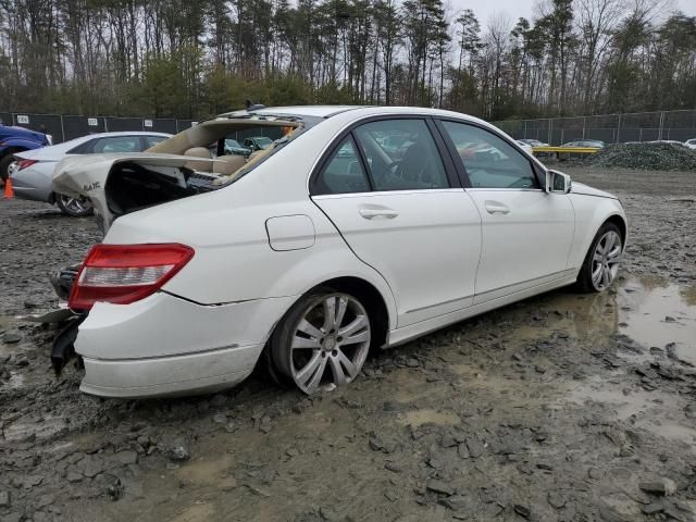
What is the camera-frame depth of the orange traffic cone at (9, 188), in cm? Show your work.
Opposite edges: (6, 177), (10, 198)
True span across the view ≈ 34.2 cm
Span in pixels = sqrt((10 - 6)^2 + (198 - 177)^2) = 21 px
Focal length ≈ 570 px
Depth = focal length * true span / span in pixels = 570 * 34.2 / 21 = 928.3 cm
